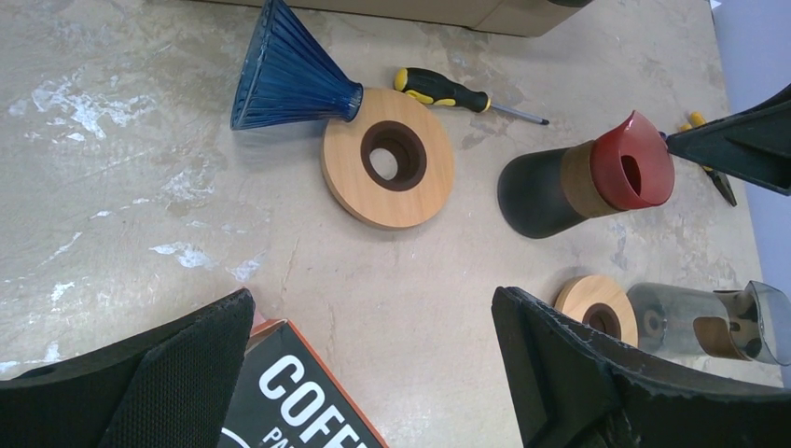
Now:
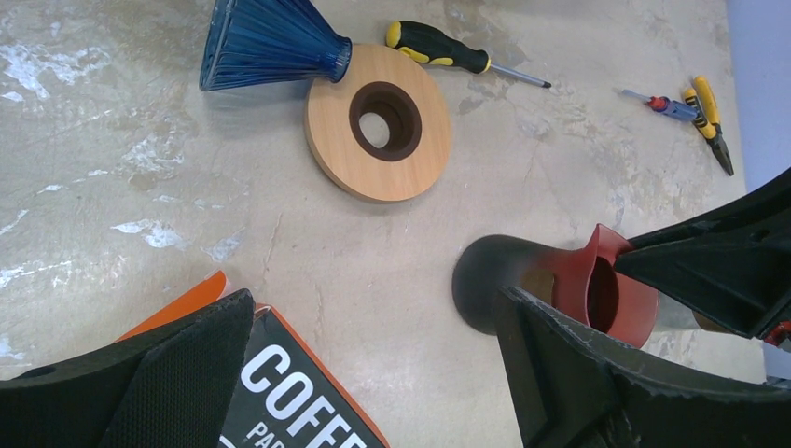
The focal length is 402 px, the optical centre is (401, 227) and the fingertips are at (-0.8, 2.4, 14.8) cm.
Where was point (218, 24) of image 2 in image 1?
[249, 74]
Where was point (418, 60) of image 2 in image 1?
[423, 101]
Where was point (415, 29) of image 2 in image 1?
[420, 74]
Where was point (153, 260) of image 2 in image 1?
[184, 279]
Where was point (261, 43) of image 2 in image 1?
[284, 89]
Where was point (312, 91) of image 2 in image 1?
[328, 130]
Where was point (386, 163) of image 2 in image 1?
[394, 193]
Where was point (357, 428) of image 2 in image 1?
[365, 439]
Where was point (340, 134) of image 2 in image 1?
[353, 167]
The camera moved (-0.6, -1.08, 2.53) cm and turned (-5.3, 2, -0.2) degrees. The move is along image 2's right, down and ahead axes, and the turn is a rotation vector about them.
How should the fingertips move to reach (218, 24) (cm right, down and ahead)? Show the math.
In image 1: (249, 74)
Lens distortion: small
With the camera's turn undone = (249, 74) rotated by (5.3, -2, 0.2) degrees = (227, 27)
Disparity in x = 227 - 218 = 9 px, too small to triangulate
Depth by eye ~ 22.0 cm
Right of the camera = (x - centre x) * depth / focal length = (218 - 401) * 22.0 / 402 = -10.0 cm
Down from the camera = (y - centre y) * depth / focal length = (24 - 227) * 22.0 / 402 = -11.1 cm
From the fingertips = (right, down, depth) - fingertips = (-10.0, -11.1, 22.0) - (-0.8, 2.4, 14.8) = (-9.2, -13.5, 7.2) cm
Between the fingers? no
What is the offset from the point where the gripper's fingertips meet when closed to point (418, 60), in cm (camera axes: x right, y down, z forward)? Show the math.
In image 1: (423, 101)
Lens distortion: small
With the camera's turn undone = (423, 101) rotated by (5.3, -2, 0.2) degrees = (410, 59)
Disparity in x = 410 - 418 = -8 px, too small to triangulate
Depth by eye ~ 33.6 cm
Right of the camera = (x - centre x) * depth / focal length = (418 - 401) * 33.6 / 402 = 1.4 cm
Down from the camera = (y - centre y) * depth / focal length = (60 - 227) * 33.6 / 402 = -14.0 cm
From the fingertips = (right, down, depth) - fingertips = (1.4, -14.0, 33.6) - (-0.8, 2.4, 14.8) = (2.2, -16.4, 18.8) cm
Between the fingers? no
